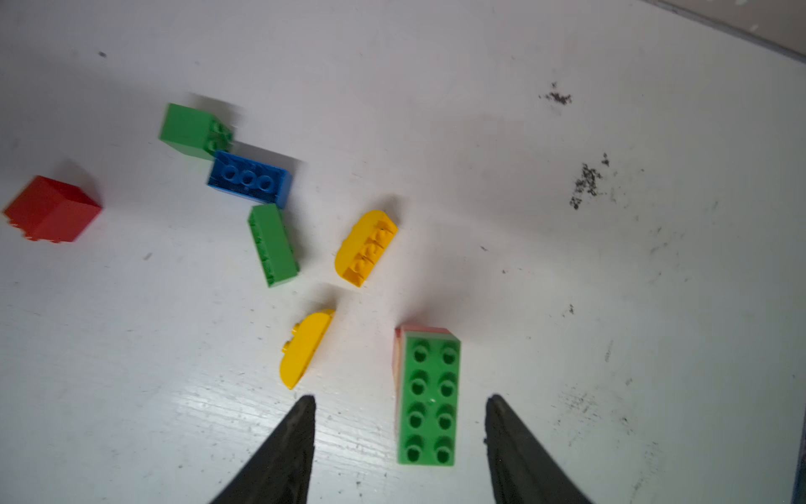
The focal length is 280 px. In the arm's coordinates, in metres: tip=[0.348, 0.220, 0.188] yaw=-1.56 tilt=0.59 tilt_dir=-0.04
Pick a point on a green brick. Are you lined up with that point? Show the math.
Green brick: pixel (194, 132)
Spot straight below the gripper: (398, 361)
Offset right in the image ≈ -0.175 m
Offset up in the image ≈ 0.161 m
Image right, in the arm's axes = (cos(yaw), sin(yaw)) = (cos(-1.56), sin(-1.56)) = (0.011, -1.000)
Image up, in the arm's axes = (-sin(yaw), cos(yaw)) = (1.000, 0.011)
Move = offset right × image right + offset up × image up = -0.175 × (0.011, -1.000) + 0.161 × (1.000, 0.011) = (0.159, 0.177) m
Target = tip + move = (0.348, 0.220) + (0.159, 0.177) = (0.507, 0.397) m
Length of the move = √(0.159² + 0.177²) = 0.238 m
Lined up (within 0.02 m)? 0.238 ≥ 0.02, so no
